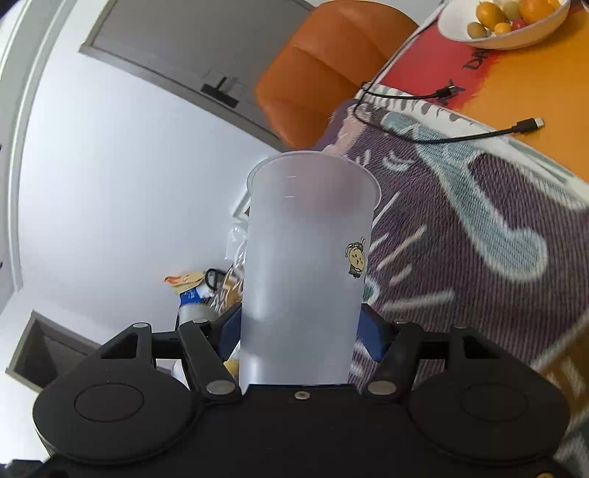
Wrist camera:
1. Estimate, in the real 3D scene, the distance from the chair @ (x=324, y=70) to the frosted cup @ (x=306, y=272). A rough figure will do. Use a full sentence.
distance from the chair @ (x=324, y=70) to the frosted cup @ (x=306, y=272) is roughly 27 inches
2. Q: distance between the spot at (x=458, y=141) and the rug @ (x=460, y=228)? A rough figure will do. Use a full sentence.
The distance separating the spot at (x=458, y=141) and the rug @ (x=460, y=228) is roughly 3 inches.
3. What distance is the spot at (x=244, y=116) from the camera at? A rough figure will do. Use a full sentence.
The camera depth at the spot at (x=244, y=116) is 56 inches.
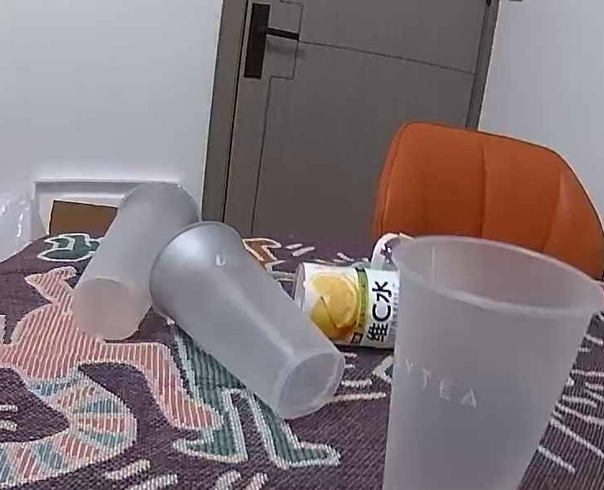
4. Estimate, in the real 3D scene, the distance from the spot at (x=495, y=278) to the frosted plastic cup @ (x=470, y=408). A rough figure will do. Use a full sentence.
distance from the spot at (x=495, y=278) to the frosted plastic cup @ (x=470, y=408) is roughly 3 inches
5. Q: distance between the spot at (x=219, y=45) and the woven patterned tablecloth @ (x=161, y=457)? A rough figure will do. Use a full sentence.
The distance separating the spot at (x=219, y=45) and the woven patterned tablecloth @ (x=161, y=457) is roughly 64 inches.
6. What distance is the spot at (x=495, y=278) from the camera at? A rough figure will do. Use a full sentence.
The camera depth at the spot at (x=495, y=278) is 10 inches.
